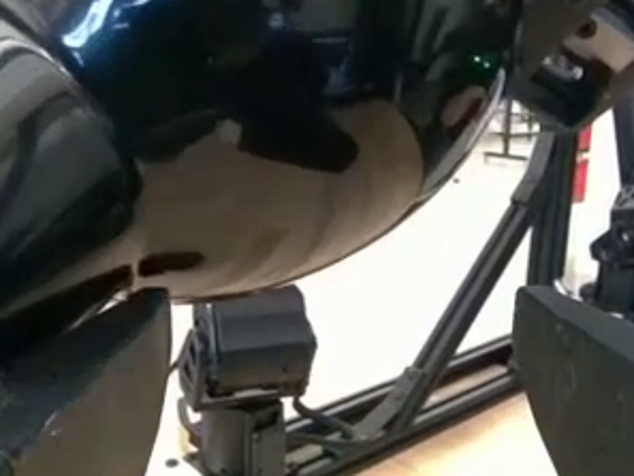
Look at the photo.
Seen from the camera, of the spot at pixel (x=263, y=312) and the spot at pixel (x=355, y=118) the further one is the spot at pixel (x=263, y=312).
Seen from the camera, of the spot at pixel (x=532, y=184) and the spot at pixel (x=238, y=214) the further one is the spot at pixel (x=532, y=184).
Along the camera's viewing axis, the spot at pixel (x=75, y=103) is 8.3 cm out.
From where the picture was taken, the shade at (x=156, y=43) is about 8.5 cm away.
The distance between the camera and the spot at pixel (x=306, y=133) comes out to 9.7 cm.
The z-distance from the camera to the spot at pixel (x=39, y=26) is 8.3 cm.
